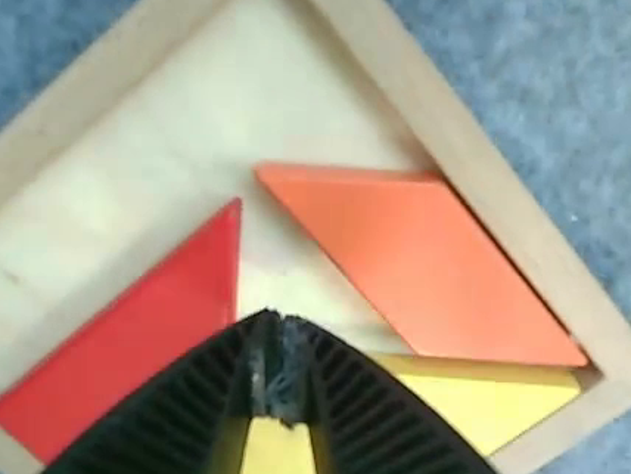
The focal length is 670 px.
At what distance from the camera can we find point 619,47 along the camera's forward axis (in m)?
0.137

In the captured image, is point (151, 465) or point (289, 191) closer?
point (151, 465)

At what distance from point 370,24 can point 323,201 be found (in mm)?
37

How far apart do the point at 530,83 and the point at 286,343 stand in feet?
0.240

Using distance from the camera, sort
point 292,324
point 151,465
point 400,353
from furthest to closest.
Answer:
1. point 400,353
2. point 292,324
3. point 151,465

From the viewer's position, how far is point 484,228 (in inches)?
5.73

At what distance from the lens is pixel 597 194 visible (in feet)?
0.483

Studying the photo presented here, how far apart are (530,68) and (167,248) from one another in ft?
0.280

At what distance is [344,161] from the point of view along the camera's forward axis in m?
0.141

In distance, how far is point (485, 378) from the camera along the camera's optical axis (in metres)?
0.155

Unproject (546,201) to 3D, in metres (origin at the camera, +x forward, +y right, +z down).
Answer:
(0.147, 0.050, -0.008)

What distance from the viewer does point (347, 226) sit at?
0.462 ft

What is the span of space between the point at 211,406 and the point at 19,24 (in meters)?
0.084

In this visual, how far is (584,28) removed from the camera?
0.444 ft

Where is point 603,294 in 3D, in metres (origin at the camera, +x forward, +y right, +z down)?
(0.150, 0.063, 0.012)

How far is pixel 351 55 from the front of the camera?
13.3cm

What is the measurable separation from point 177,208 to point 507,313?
2.97 inches

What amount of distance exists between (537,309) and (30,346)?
11.3cm

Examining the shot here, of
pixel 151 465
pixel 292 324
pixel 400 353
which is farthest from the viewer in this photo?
pixel 400 353

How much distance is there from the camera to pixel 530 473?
0.168 meters

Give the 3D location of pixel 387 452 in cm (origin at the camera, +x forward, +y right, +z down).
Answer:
(9.3, 1.0, 2.9)

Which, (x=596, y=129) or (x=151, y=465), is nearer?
(x=151, y=465)

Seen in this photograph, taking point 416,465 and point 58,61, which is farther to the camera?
point 58,61
